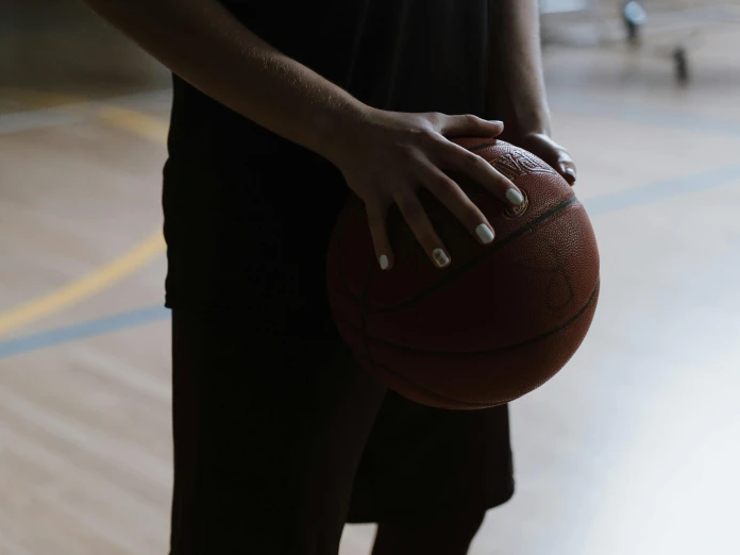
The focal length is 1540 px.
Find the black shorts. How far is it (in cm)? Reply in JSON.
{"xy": [312, 447], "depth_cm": 142.0}
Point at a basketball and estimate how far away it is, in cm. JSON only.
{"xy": [473, 295], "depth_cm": 132.8}
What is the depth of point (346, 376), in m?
1.431
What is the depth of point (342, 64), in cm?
135.4
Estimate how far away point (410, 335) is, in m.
1.352
